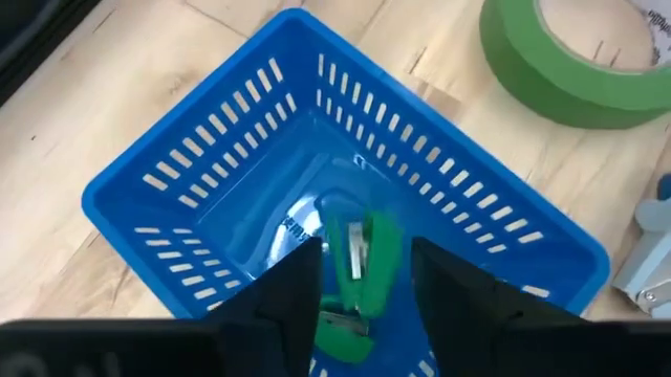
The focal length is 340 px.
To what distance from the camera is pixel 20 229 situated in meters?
0.173

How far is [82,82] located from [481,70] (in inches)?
8.93

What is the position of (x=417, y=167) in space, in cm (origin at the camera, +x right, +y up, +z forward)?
(3.5, 1.1, 15.1)

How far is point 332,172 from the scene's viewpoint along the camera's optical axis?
0.572 ft

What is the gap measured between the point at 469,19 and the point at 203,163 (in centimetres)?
17.1

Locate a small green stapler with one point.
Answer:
(369,274)

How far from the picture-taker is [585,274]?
0.111m

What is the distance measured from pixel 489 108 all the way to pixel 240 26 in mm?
150

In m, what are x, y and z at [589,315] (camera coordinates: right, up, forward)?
(0.120, -0.059, 0.160)

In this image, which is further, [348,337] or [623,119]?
[623,119]

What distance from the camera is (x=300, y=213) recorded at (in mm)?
170

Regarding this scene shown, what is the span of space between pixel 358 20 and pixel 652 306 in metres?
0.205

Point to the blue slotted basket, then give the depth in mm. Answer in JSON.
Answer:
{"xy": [210, 179], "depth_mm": 161}

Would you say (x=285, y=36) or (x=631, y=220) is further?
(x=631, y=220)

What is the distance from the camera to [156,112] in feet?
0.611

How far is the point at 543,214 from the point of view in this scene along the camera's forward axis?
0.376 feet

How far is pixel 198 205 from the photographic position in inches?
6.47

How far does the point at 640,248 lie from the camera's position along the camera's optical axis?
15.7 centimetres
